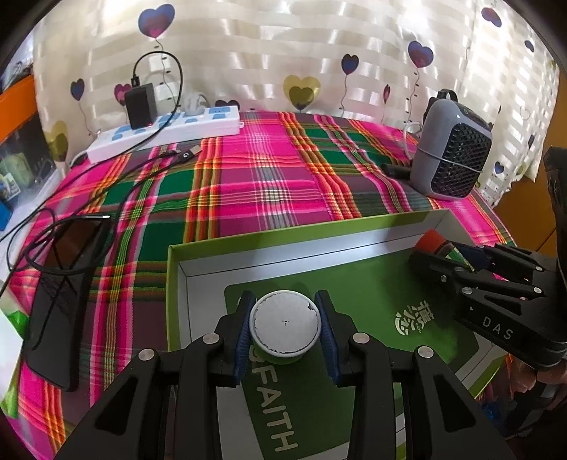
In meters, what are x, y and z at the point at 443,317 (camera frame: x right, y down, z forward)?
(0.129, 0.063, 0.133)

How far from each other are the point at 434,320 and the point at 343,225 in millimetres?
107

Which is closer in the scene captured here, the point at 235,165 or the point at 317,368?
the point at 317,368

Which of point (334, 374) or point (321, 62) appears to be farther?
point (321, 62)

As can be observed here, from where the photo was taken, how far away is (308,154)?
26.2cm

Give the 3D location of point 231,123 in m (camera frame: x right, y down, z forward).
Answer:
(-0.071, -0.162, 0.267)

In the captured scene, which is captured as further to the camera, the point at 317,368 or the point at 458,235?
the point at 458,235

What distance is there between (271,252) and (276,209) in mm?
59

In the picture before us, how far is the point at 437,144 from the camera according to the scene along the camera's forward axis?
0.177 meters

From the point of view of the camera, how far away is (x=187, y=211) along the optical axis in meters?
0.176

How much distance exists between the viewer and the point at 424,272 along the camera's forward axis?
0.138m

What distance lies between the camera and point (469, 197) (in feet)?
0.886

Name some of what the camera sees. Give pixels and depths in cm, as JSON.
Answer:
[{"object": "box", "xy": [248, 248], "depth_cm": 13.1}, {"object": "jar", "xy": [285, 323], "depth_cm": 9.6}]

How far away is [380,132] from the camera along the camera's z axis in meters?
0.367

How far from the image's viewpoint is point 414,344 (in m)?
0.120

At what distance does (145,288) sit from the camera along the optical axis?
0.419ft

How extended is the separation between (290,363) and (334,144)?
290mm

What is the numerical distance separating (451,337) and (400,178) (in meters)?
0.206
